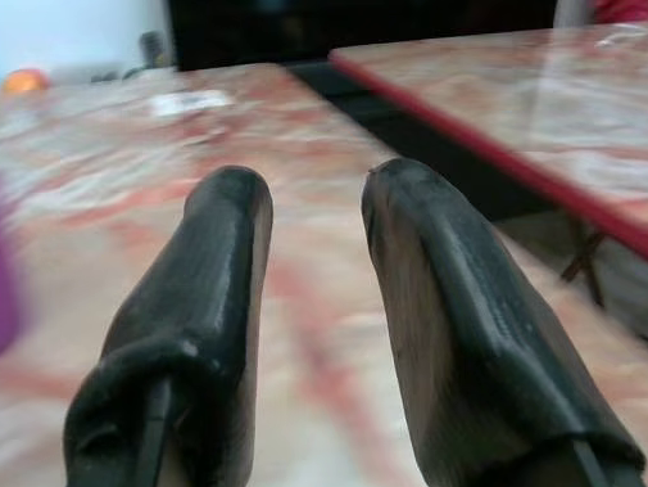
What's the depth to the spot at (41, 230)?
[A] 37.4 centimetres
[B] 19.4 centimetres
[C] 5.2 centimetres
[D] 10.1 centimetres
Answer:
A
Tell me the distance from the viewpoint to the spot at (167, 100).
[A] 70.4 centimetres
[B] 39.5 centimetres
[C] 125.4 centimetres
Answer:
A
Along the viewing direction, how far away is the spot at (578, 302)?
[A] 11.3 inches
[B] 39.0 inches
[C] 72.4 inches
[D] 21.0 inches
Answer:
A
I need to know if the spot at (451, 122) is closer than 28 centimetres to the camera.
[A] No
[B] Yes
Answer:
A
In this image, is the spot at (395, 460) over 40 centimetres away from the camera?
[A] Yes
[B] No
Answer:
B
